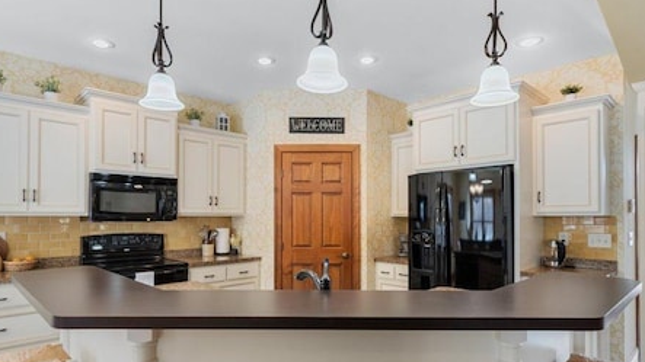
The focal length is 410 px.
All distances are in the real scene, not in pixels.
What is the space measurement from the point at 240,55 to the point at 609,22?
2586 millimetres

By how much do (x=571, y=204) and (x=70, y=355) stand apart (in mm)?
3394

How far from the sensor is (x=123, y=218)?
3645mm

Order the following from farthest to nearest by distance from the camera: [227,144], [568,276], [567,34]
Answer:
[227,144], [567,34], [568,276]

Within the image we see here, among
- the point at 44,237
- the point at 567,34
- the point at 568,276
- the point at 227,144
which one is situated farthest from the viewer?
the point at 227,144

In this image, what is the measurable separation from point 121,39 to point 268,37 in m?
1.10

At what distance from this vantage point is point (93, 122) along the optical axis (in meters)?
3.49

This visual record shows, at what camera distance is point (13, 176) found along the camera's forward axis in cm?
315

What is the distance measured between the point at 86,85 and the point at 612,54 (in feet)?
14.6

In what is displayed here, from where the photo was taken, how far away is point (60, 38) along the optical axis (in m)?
3.15

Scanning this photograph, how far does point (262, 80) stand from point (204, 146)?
0.90m

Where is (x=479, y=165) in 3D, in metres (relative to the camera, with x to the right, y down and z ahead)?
(1.29, -0.13, 3.37)

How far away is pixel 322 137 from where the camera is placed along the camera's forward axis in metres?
4.29

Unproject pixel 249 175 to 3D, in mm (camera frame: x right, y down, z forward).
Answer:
(-789, -55, 4506)

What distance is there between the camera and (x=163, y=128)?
392cm

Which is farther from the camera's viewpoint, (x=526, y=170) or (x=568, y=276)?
(x=526, y=170)

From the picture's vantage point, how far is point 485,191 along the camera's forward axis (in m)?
3.23

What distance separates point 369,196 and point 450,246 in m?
1.08

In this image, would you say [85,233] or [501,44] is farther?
[85,233]

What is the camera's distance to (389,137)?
175 inches

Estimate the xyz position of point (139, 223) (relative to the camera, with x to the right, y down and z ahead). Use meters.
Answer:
(-1.79, 0.42, 4.03)

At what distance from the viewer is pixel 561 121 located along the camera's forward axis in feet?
10.6

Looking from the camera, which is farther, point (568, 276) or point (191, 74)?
point (191, 74)
